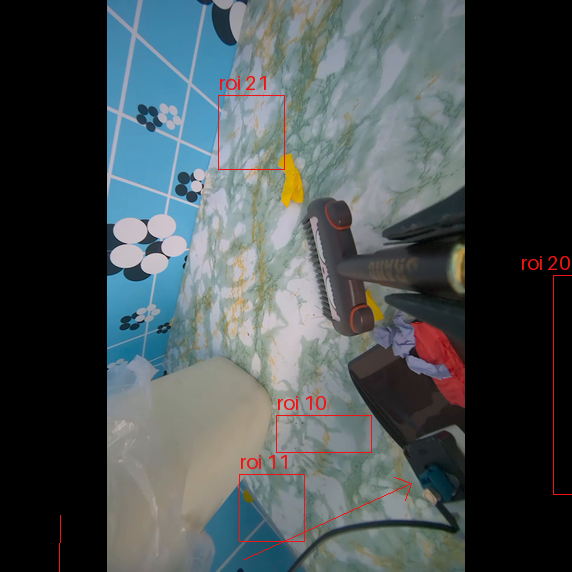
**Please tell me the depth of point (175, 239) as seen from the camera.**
Somewhere near 0.482 m.

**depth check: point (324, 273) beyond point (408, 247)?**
Yes

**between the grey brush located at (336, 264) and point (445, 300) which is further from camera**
The grey brush located at (336, 264) is farther.

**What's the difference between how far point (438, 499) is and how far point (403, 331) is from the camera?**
Depth difference is 0.056 m.

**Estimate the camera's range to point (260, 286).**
0.388 m.

